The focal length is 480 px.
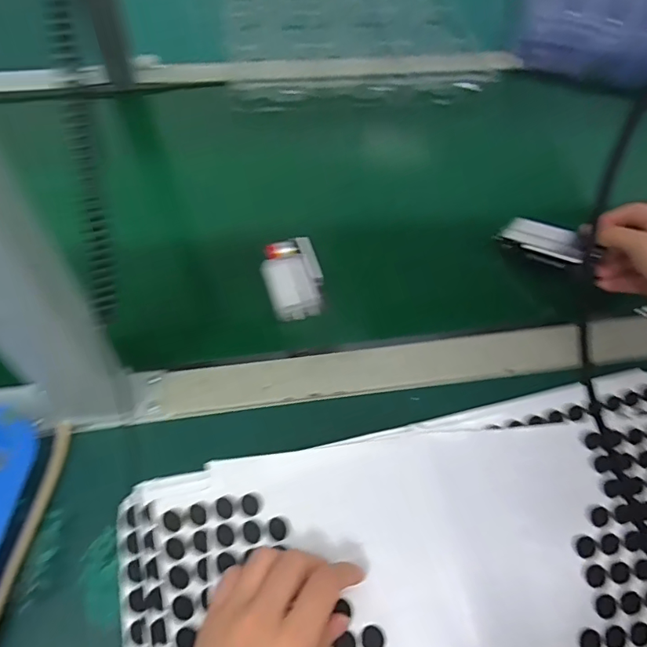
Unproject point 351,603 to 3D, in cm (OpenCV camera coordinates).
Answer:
(1.7, 17.0, 28.6)

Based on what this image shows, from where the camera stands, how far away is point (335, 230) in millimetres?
766

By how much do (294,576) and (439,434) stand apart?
146 millimetres

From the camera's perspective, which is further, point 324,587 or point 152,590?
point 152,590

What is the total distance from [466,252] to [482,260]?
27mm

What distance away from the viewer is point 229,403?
38.5 cm

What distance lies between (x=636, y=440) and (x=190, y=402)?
337 mm

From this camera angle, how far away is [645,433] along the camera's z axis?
0.353m

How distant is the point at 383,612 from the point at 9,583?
23.4cm

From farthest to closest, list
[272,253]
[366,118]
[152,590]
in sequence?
[366,118] > [272,253] > [152,590]

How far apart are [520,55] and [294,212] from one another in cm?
38.4

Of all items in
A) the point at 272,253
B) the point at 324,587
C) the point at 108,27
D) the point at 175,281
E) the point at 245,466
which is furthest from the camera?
the point at 175,281

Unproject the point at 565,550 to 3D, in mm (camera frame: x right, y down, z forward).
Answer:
(158, 148, 309)

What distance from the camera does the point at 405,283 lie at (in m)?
0.702

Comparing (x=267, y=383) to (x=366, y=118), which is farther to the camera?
(x=366, y=118)

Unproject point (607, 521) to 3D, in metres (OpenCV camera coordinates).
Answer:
(0.188, 0.132, 0.315)

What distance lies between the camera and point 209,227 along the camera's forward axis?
0.819 m

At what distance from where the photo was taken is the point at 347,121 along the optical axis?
69.2 cm

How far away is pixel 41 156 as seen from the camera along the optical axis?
693 mm

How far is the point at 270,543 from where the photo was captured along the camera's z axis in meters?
0.302

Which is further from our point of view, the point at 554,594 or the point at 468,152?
the point at 468,152

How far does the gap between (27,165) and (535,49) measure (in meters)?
0.722

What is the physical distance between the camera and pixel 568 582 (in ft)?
0.981
